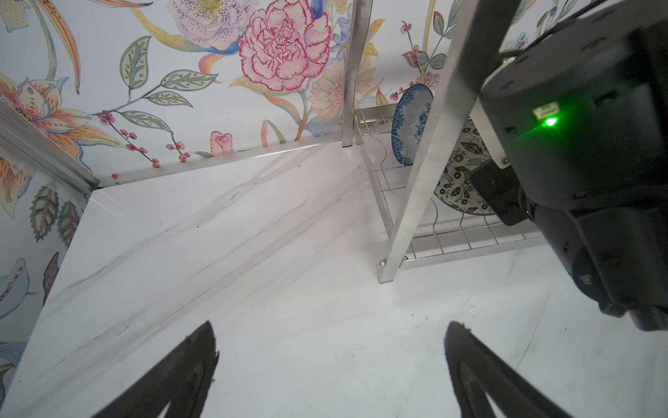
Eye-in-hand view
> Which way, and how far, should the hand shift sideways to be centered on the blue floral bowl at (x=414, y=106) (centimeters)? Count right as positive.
14.9
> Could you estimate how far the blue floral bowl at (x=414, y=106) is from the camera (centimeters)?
40.4
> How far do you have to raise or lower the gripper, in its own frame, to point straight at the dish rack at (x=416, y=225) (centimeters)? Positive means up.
-2.8
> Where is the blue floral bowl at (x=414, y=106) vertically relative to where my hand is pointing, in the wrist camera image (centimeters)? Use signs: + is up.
4.5
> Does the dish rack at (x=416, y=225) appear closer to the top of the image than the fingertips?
Yes.
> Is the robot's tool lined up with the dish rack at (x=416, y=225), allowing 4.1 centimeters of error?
No.
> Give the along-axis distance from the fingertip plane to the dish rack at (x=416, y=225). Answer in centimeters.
12.6
